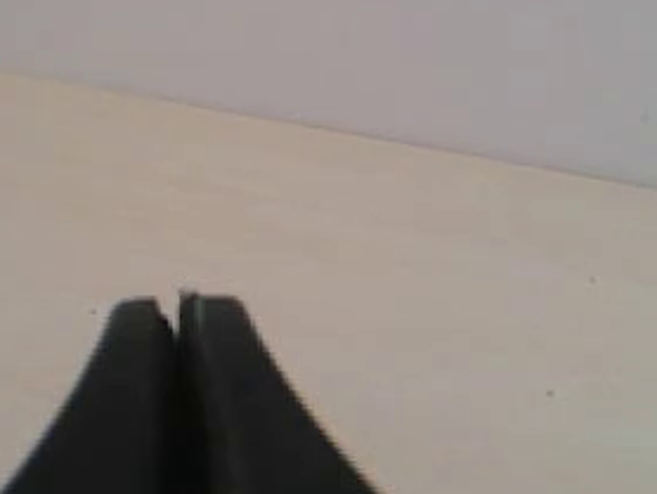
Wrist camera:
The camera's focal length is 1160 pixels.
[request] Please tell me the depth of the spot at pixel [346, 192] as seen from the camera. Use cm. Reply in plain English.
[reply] It's 65.8 cm away.
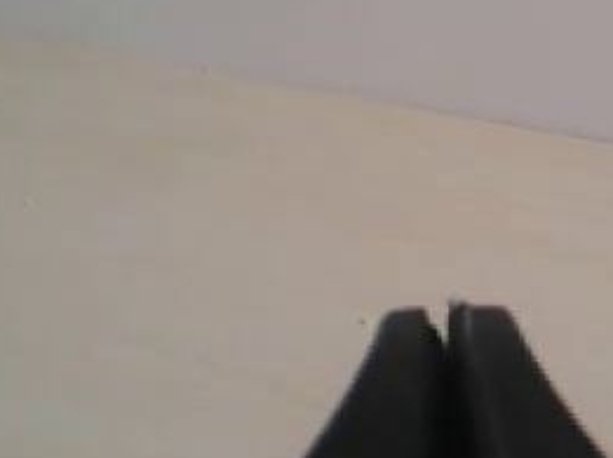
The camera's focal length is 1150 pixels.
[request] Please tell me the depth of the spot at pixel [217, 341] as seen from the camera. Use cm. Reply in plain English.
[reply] It's 50.5 cm away.
